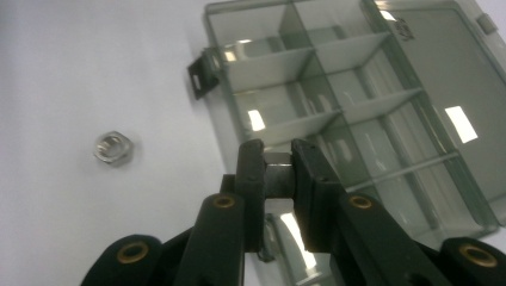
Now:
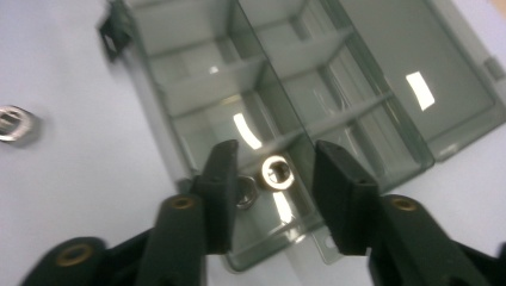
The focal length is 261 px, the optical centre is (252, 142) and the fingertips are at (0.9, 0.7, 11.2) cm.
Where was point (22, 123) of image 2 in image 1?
[120, 146]
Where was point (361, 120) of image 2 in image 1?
[417, 173]
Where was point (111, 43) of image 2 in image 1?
[198, 82]
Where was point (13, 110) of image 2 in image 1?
[114, 135]
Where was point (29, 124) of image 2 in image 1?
[125, 148]
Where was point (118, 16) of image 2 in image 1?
[210, 61]
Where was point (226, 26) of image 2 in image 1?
[298, 73]
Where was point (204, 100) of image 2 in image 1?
[276, 140]
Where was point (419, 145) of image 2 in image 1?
[480, 206]
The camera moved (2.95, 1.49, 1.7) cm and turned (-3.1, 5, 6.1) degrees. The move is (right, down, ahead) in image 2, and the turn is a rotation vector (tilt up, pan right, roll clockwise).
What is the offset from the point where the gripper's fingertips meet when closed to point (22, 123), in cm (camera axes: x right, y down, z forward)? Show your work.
In image 1: (120, 146)
Lens distortion: small
Without the rotation = (120, 146) rotated by (3.1, -5, -6.1) degrees = (91, 148)
Shift in x = 91 - 22 = 69 px
Pixels from centre = 91 - 252 = -161 px
Depth = (focal length × move right - pixels from centre × move ahead) / shift = (261 × 2.95 - (-161) × 1.7) / 69 = (769.95 - (-273.7)) / 69 = 1043.65 / 69 = 15.1 cm
Right of the camera ≈ -13.5 cm
Down from the camera ≈ -1.2 cm
From the fingertips = (right, down, depth) - fingertips = (-13.5, -1.2, 15.1) - (0.9, 0.7, 11.2) = (-14.4, -1.9, 3.9) cm
If I closed now, would that point be between the fingertips? no
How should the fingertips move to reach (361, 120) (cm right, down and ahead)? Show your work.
In image 1: (417, 173)
Lens distortion: small
Without the rotation = (417, 173) rotated by (3.1, -5, -6.1) degrees = (388, 142)
Shift in x = 388 - 361 = 27 px
Pixels from centre = 388 - 252 = 136 px
Depth = (focal length × move right - pixels from centre × move ahead) / shift = (261 × 2.95 - 136 × 1.7) / 27 = (769.95 - 231.2) / 27 = 538.75 / 27 = 20.0 cm
Right of the camera = (x - centre x) × depth / focal length = (361 - 252) × 20.0 / 261 = 8.4 cm
Down from the camera = (y - centre y) × depth / focal length = (120 - 142) × 20.0 / 261 = -1.7 cm
From the fingertips = (right, down, depth) - fingertips = (8.4, -1.7, 20.0) - (0.9, 0.7, 11.2) = (7.5, -2.4, 8.8) cm
If I closed now, would that point be between the fingertips? no
